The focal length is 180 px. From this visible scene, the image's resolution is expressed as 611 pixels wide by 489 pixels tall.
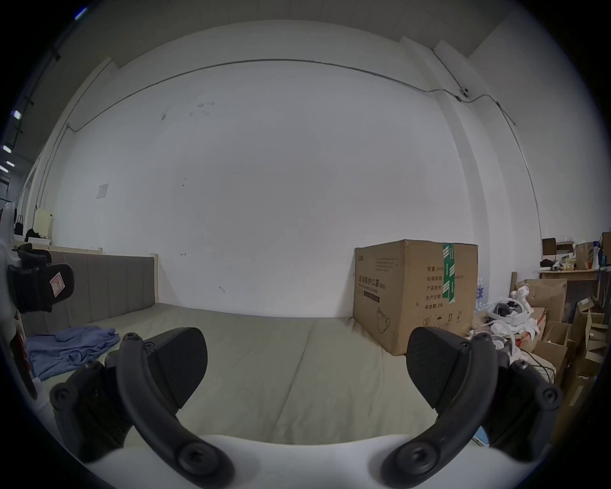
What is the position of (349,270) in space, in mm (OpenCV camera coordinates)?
(314, 183, 1250)

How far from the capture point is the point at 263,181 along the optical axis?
4.110 ft

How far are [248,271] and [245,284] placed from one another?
91mm

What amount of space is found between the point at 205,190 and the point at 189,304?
34.14 inches

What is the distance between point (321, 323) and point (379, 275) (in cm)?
48.2

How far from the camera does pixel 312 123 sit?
1327 mm

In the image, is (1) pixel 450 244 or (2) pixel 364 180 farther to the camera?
(2) pixel 364 180

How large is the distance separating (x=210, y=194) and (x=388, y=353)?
1483 millimetres

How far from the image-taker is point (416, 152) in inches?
54.00

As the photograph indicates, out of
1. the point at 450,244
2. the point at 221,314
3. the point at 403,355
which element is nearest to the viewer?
the point at 403,355

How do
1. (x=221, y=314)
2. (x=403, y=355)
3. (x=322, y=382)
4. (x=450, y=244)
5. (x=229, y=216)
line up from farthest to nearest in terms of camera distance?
(x=229, y=216) > (x=221, y=314) > (x=450, y=244) > (x=403, y=355) > (x=322, y=382)

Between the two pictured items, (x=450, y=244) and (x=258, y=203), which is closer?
(x=450, y=244)

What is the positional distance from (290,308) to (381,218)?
3.095 ft

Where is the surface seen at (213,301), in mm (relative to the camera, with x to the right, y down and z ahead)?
(-656, 402, 1143)

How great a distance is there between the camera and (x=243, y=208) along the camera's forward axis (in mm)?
1223

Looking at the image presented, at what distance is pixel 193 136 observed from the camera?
1227 millimetres

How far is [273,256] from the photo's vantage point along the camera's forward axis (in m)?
1.214

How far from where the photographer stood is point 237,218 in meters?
1.213

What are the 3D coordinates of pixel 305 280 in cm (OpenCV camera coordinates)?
(0.4, 24.6, 121.8)

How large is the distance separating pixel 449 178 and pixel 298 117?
158.7 centimetres

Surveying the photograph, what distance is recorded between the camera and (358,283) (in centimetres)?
115.5

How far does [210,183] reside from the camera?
121.2 centimetres
